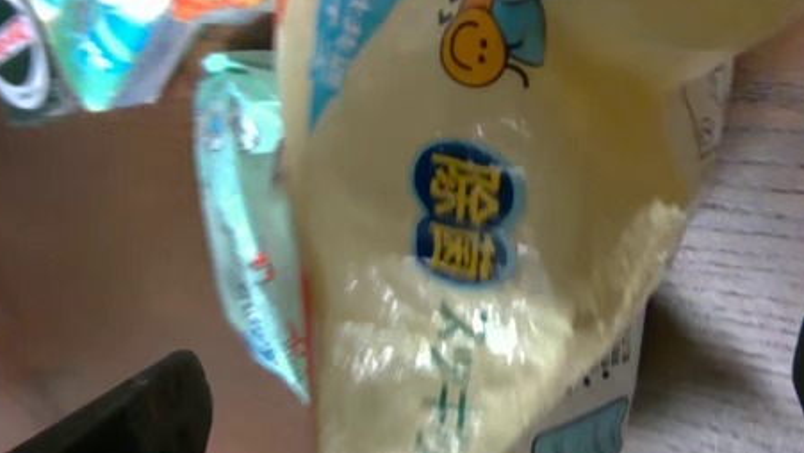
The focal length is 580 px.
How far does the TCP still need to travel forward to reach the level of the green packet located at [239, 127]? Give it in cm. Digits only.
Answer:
6.8
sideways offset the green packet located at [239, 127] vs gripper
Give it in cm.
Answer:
6.3 to the left
